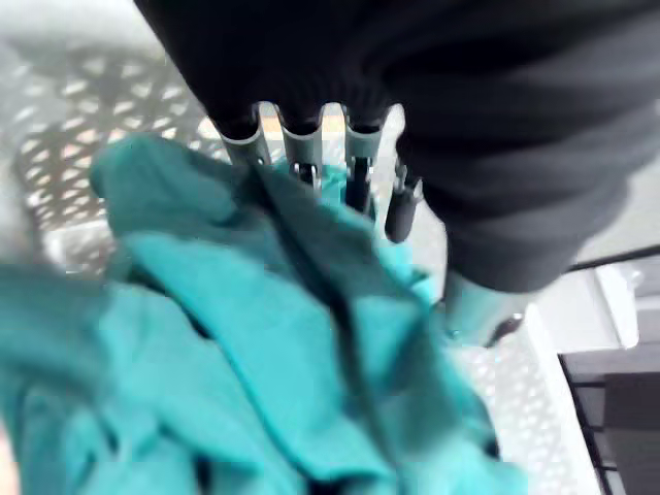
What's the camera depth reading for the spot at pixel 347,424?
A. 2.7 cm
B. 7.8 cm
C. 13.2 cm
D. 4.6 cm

B.

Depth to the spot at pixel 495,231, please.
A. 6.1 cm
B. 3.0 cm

A.

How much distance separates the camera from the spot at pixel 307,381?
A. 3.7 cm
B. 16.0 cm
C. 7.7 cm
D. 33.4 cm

C.

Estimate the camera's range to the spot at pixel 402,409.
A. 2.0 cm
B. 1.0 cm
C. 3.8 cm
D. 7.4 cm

D.

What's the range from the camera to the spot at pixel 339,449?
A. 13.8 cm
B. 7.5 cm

B.

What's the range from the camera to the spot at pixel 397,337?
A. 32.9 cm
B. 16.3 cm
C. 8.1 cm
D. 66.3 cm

C.

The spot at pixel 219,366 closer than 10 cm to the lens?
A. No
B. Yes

B.

